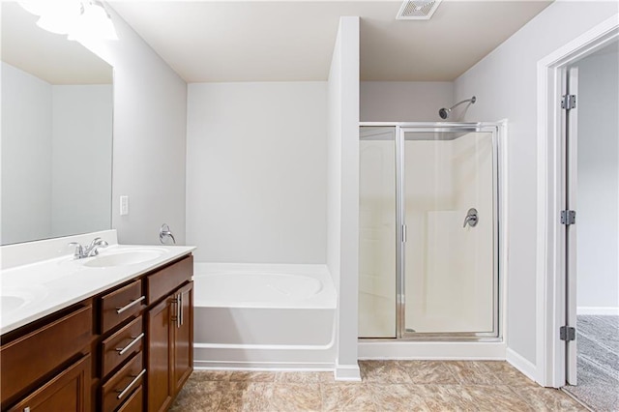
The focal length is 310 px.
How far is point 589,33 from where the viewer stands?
5.51 feet

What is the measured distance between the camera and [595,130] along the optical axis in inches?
126

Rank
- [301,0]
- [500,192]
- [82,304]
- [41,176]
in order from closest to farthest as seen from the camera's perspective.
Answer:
[82,304] → [41,176] → [301,0] → [500,192]

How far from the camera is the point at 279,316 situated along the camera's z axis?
7.14ft

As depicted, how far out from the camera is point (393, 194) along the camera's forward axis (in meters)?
2.46

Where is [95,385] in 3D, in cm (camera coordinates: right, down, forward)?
(-72, 60, 106)

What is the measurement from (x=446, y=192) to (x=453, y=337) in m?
1.12

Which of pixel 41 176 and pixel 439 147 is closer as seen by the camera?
pixel 41 176

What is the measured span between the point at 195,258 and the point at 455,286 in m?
2.50

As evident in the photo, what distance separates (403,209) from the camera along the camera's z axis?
2.44m

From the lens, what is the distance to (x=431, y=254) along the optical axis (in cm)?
257

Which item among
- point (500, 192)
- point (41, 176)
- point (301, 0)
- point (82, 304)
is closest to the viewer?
point (82, 304)

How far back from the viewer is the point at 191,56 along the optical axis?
2670 millimetres

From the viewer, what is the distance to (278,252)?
328 centimetres

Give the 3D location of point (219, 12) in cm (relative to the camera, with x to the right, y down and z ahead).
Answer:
(-58, -125, 203)

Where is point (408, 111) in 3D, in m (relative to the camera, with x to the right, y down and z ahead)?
(1.06, -1.00, 3.36)

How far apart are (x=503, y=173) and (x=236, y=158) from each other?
2.42 m

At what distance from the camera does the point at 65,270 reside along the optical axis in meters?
1.35

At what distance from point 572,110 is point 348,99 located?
138cm

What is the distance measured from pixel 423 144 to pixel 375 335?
153 centimetres

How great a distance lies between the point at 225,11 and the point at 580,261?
3947mm

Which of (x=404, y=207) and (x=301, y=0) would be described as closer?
(x=301, y=0)

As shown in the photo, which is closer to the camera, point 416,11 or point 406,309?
point 416,11
